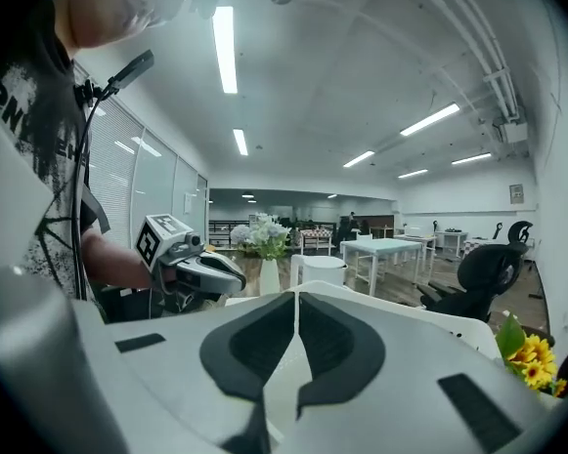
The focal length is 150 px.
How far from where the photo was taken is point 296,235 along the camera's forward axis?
4.661m

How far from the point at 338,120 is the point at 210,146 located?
4.093 meters

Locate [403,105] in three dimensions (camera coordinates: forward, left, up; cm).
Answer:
(203.5, -256.2, 264.4)

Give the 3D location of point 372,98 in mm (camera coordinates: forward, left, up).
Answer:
(2106, -1796, 2669)

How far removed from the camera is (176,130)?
2.452 meters

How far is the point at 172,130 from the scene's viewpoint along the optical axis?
230.8 cm

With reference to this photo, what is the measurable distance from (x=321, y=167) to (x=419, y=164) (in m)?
3.812

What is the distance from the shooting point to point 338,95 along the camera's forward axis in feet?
7.389

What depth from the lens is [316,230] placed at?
450.0cm

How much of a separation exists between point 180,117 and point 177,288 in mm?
4505

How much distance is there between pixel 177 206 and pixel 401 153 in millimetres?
6688

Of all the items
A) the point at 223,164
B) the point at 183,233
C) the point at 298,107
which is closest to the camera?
the point at 183,233

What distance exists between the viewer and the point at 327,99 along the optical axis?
7.942ft

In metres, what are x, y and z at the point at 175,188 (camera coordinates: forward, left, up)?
(2.589, 2.194, 0.738)

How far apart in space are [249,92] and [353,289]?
426.3cm

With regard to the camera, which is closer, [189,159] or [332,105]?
[332,105]

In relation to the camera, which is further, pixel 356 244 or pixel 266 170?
pixel 266 170

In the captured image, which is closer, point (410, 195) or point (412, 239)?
point (412, 239)

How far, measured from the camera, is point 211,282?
0.657ft

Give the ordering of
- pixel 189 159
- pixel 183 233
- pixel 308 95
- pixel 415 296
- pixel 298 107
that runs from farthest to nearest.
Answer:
pixel 189 159 → pixel 298 107 → pixel 308 95 → pixel 415 296 → pixel 183 233

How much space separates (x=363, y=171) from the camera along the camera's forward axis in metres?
5.236

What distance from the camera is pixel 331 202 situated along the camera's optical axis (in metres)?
5.470

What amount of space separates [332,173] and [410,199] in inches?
134.27
